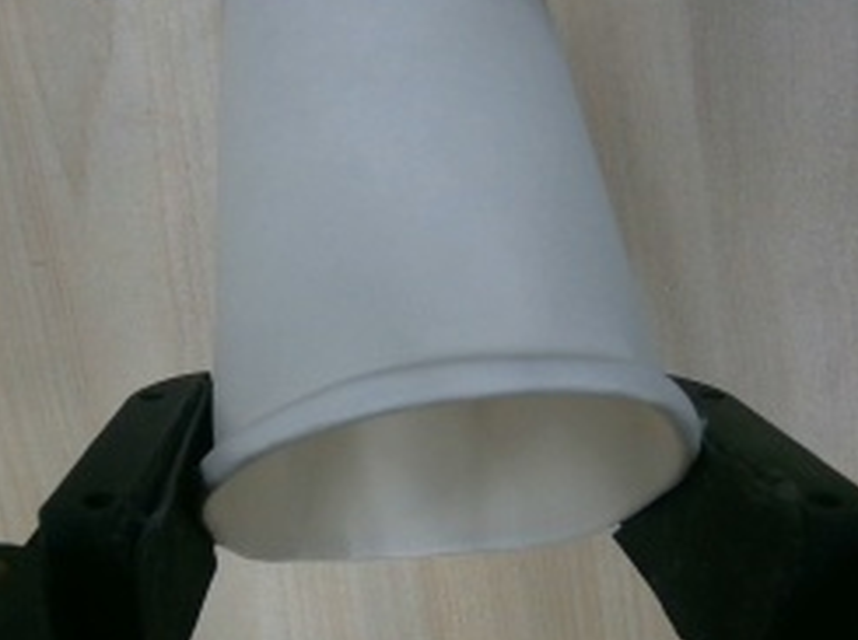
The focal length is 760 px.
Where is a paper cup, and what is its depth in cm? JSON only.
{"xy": [418, 396], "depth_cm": 6.1}
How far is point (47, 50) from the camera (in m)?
0.19
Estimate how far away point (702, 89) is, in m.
0.17
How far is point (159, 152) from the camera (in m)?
0.19
